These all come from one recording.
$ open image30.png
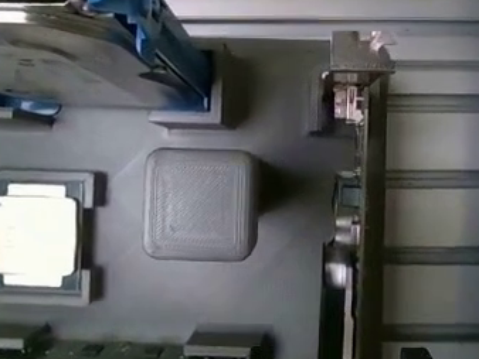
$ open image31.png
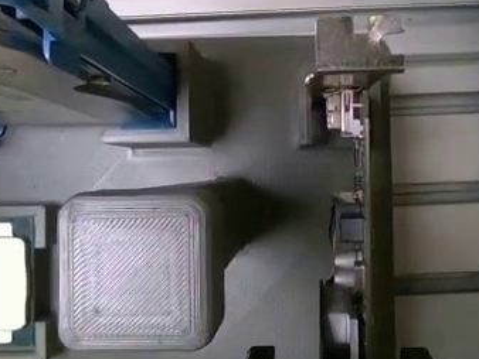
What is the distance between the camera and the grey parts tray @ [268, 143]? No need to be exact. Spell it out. two hundred forty-one millimetres
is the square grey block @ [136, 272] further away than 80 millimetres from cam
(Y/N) Y
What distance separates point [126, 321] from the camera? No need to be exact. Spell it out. one hundred two millimetres
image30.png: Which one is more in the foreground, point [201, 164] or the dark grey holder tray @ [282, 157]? point [201, 164]
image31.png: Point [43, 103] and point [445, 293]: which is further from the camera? point [445, 293]
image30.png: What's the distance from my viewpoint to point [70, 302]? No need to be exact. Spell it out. two hundred eighty-four millimetres
